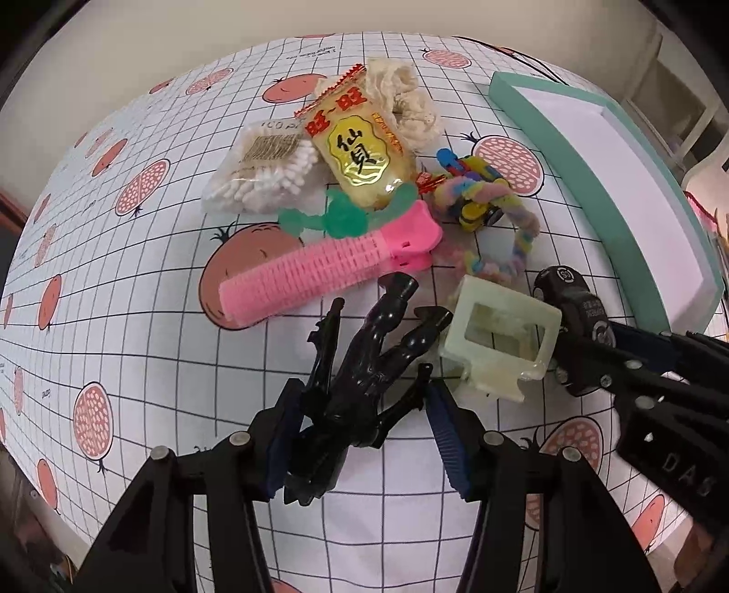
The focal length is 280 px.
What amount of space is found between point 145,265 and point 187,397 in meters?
0.109

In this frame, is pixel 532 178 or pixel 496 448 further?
pixel 532 178

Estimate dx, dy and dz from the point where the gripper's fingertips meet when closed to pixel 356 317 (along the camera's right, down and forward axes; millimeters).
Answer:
(-3, -33, 12)

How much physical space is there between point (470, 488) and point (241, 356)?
126mm

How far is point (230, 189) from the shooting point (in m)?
0.154

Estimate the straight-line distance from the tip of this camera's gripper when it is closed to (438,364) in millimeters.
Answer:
38

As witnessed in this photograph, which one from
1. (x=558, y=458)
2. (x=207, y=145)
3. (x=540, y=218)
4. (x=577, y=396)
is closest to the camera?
(x=558, y=458)

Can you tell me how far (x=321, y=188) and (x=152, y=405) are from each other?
0.178 metres

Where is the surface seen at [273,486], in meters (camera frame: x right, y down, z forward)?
(-0.025, 0.048, 0.065)

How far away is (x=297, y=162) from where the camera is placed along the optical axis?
0.148 m

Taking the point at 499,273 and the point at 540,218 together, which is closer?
the point at 499,273

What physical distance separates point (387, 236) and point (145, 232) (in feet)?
0.646

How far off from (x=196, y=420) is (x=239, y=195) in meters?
0.139

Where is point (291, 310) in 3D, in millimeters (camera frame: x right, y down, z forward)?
(-38, -2, 146)

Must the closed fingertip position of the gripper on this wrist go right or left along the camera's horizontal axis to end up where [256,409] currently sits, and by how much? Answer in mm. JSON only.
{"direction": "left", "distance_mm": 55}

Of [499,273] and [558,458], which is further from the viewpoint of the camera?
[499,273]

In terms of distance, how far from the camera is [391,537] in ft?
0.361

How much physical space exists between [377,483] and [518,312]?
0.105 meters

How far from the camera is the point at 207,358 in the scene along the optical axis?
5.53 inches

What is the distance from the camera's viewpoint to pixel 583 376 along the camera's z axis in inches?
4.01

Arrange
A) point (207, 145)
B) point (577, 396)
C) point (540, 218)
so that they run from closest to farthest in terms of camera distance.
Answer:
point (577, 396) < point (540, 218) < point (207, 145)

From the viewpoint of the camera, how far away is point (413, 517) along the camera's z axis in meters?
0.113

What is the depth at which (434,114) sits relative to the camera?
174 mm

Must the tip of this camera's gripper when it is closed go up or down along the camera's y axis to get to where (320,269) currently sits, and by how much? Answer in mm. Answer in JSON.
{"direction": "up", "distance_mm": 55}

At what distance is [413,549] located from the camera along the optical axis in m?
0.107

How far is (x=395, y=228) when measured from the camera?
0.130 metres

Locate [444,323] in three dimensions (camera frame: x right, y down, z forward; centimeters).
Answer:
(3.5, 0.4, 11.6)
